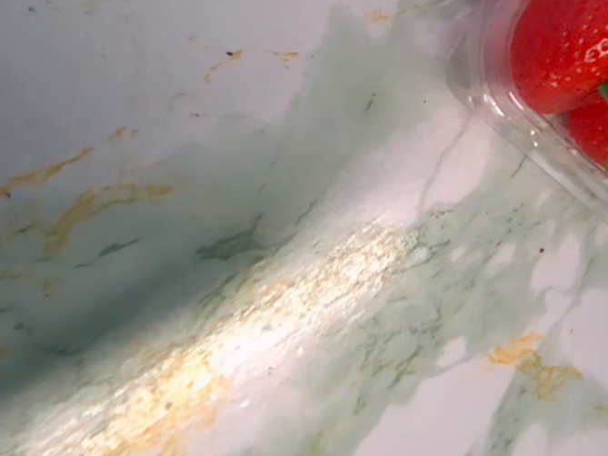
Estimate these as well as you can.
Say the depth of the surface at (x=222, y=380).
In camera coordinates, the surface at (x=222, y=380) has a depth of 148 millimeters.
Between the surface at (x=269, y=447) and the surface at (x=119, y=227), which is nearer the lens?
The surface at (x=119, y=227) and the surface at (x=269, y=447) differ in depth, and the closer of them is the surface at (x=119, y=227).
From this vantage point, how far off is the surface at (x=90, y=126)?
The surface at (x=90, y=126) lies at roughly 125 millimeters from the camera.
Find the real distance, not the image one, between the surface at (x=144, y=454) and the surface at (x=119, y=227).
A string stretched from the surface at (x=144, y=454) to the surface at (x=119, y=227) would measure 48 millimeters.
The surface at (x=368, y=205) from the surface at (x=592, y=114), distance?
As the crow flies, the surface at (x=368, y=205) to the surface at (x=592, y=114) is 63 millimeters.
